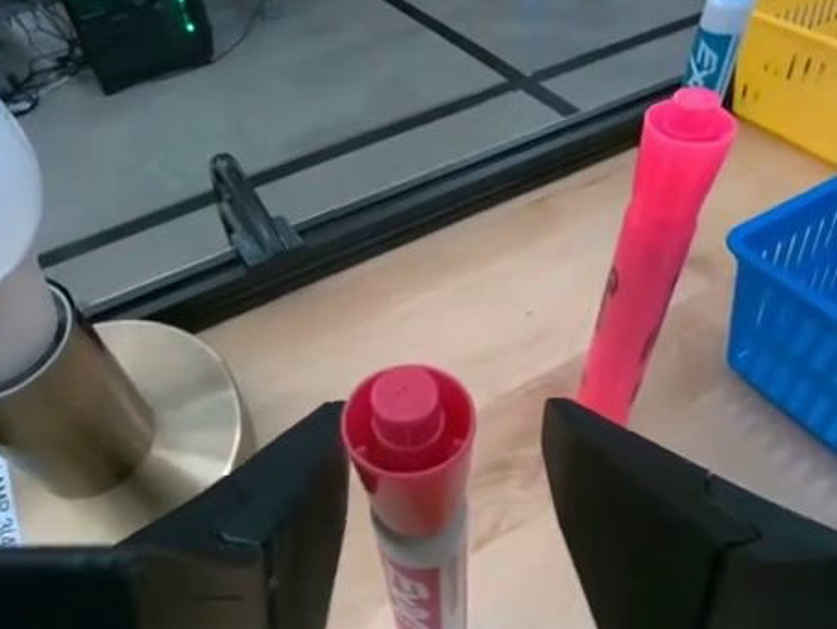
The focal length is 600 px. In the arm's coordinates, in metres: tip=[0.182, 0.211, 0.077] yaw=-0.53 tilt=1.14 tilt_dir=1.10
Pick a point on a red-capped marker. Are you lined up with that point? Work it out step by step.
Red-capped marker: at (403, 476)
Spot straight below the gripper: (469, 609)
Error right in the picture ≈ -0.006 m
Error up in the picture ≈ -0.024 m, after correcting for the viewing angle (in raw pixels, the point is above the landing spot)
Picture right, in the arm's axes = (cos(yaw), sin(yaw)) = (cos(-0.53), sin(-0.53)) = (0.863, -0.506)
Picture up, in the arm's axes = (-sin(yaw), cos(yaw)) = (0.506, 0.863)
Move = error right * picture right + error up * picture up = -0.006 * (0.863, -0.506) + (-0.024) * (0.506, 0.863) = (-0.017, -0.018) m
Goal = tip + move = (0.182, 0.211) + (-0.017, -0.018) = (0.165, 0.193) m
Distance to move = sqrt((-0.017)^2 + (-0.018)^2) = 0.025 m
Lined up (within 0.02 m)? 0.025 >= 0.02, so no
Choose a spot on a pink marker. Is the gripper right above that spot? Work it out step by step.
Pink marker: at (643, 265)
Spot straight below the gripper: (469, 609)
Error right in the picture ≈ 0.050 m
Error up in the picture ≈ 0.050 m
Picture right, in the arm's axes = (cos(yaw), sin(yaw)) = (cos(-0.53), sin(-0.53)) = (0.863, -0.506)
Picture up, in the arm's axes = (-sin(yaw), cos(yaw)) = (0.506, 0.863)
Move = error right * picture right + error up * picture up = 0.050 * (0.863, -0.506) + 0.050 * (0.506, 0.863) = (0.068, 0.018) m
Goal = tip + move = (0.182, 0.211) + (0.068, 0.018) = (0.250, 0.229) m
Distance to move = sqrt(0.068^2 + 0.018^2) = 0.070 m
Lined up (within 0.02 m)? 0.070 >= 0.02, so no
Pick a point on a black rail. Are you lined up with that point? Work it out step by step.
Black rail: at (379, 224)
Spot straight below the gripper: (469, 609)
Error right in the picture ≈ -0.026 m
Error up in the picture ≈ 0.160 m
Picture right, in the arm's axes = (cos(yaw), sin(yaw)) = (cos(-0.53), sin(-0.53)) = (0.863, -0.506)
Picture up, in the arm's axes = (-sin(yaw), cos(yaw)) = (0.506, 0.863)
Move = error right * picture right + error up * picture up = -0.026 * (0.863, -0.506) + 0.160 * (0.506, 0.863) = (0.059, 0.151) m
Goal = tip + move = (0.182, 0.211) + (0.059, 0.151) = (0.241, 0.362) m
Distance to move = sqrt(0.059^2 + 0.151^2) = 0.162 m
Lined up (within 0.02 m)? 0.162 >= 0.02, so no
